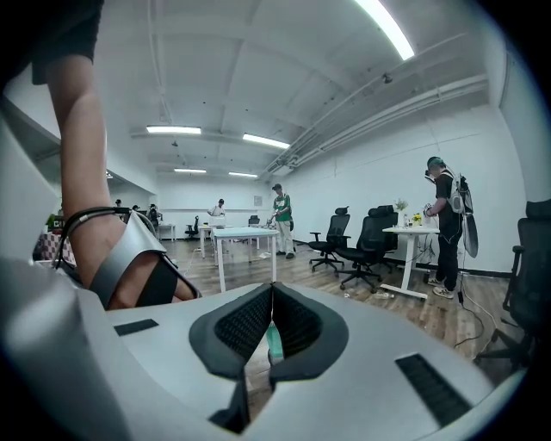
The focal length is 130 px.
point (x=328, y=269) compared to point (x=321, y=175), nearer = Point (x=328, y=269)
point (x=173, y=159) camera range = 4.09 m
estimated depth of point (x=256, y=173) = 5.74 m
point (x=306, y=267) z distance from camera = 2.30 m
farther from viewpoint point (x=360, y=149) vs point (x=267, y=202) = Point (x=267, y=202)
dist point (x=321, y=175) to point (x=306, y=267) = 2.86 m
